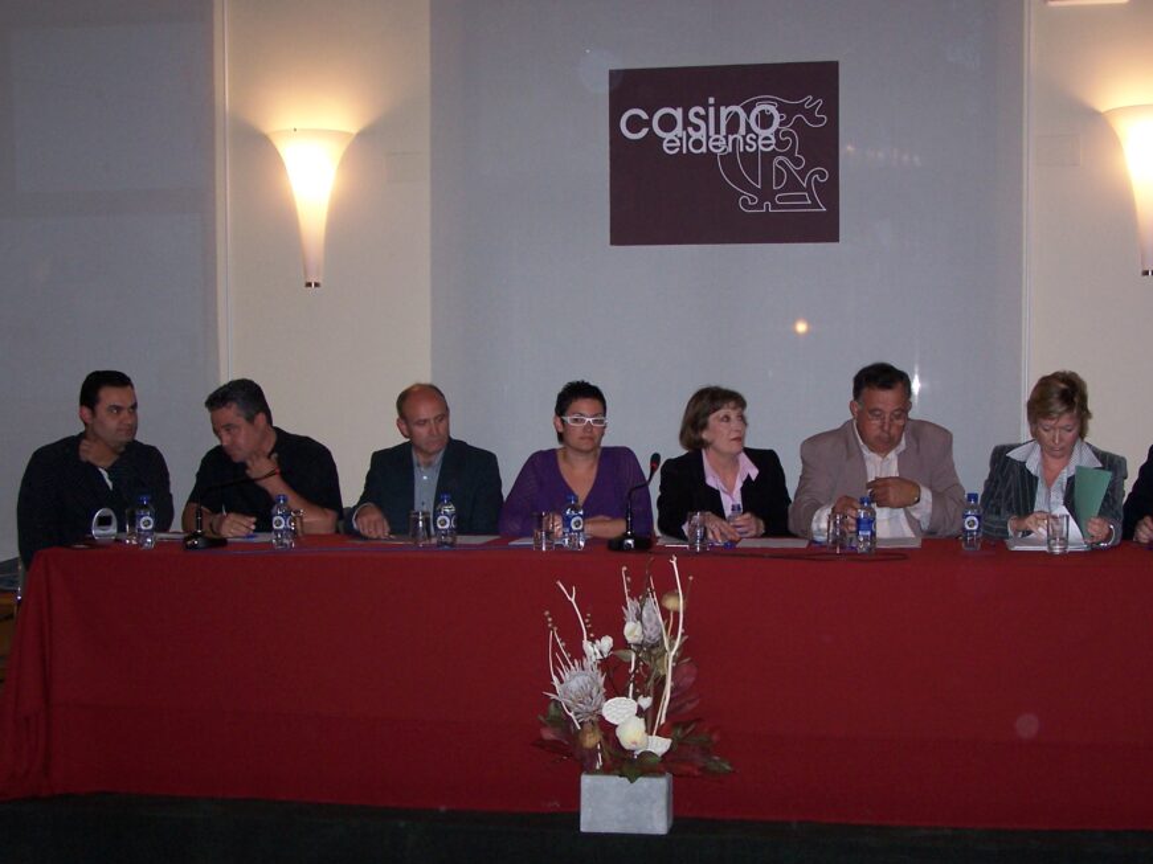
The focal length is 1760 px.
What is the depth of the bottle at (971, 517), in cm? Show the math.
Edge pixels: (971, 491), (971, 550)
True span parallel to the image plane ≈ 18.1 cm
Span in pixels = 550 - 491 = 59 px
Distance = focal length · true span / span in pixels = 1760 · 18.1 / 59 = 539.9 cm
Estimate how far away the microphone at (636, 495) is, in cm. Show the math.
Edge pixels: (630, 451), (613, 549)
True span parallel to the image plane ≈ 31.0 cm
Span in pixels = √((630 - 613)² + (549 - 451)²) = 99 px
Distance = focal length · true span / span in pixels = 1760 · 31.0 / 99 = 551.1 cm
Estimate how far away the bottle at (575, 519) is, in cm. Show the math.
Edge pixels: (572, 494), (575, 550)
True span parallel to the image plane ≈ 16.8 cm
Span in pixels = √((575 - 572)² + (550 - 494)²) = 56 px
Distance = focal length · true span / span in pixels = 1760 · 16.8 / 56 = 528.0 cm
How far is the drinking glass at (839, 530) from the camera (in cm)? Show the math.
Edge pixels: (843, 513), (837, 553)
True span parallel to the image plane ≈ 12.3 cm
Span in pixels = √((843 - 837)² + (553 - 513)²) = 40 px
Distance = focal length · true span / span in pixels = 1760 · 12.3 / 40 = 541.2 cm
